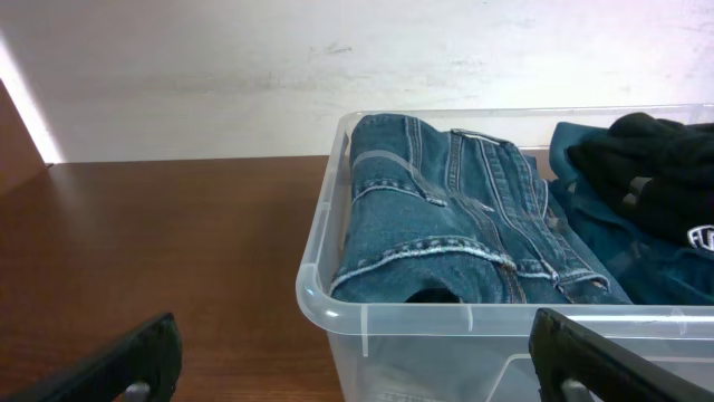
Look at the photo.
hand lined up w/ the container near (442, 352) to within 41 mm?
Answer: Nope.
How far forward until the jaws are level with the black garment near (645, 165)? (in millimeters)
Answer: 206 mm.
Find the left/right offset of the black garment near (645, 165) relative to the tips of the gripper. (in millimeters)
Answer: 234 mm right.
In the approach direction, what's the distance between the fingertips and the container? (in millimeters)
Answer: 63 mm.
How far does the TCP still need to travel forward to reach the level of the blue cloth near (460, 230)? (in millimeters)
Answer: 105 mm.
What's the lateral misalignment of the blue cloth near (460, 230) relative to the jaws? (in millimeters)
Answer: 57 mm right.
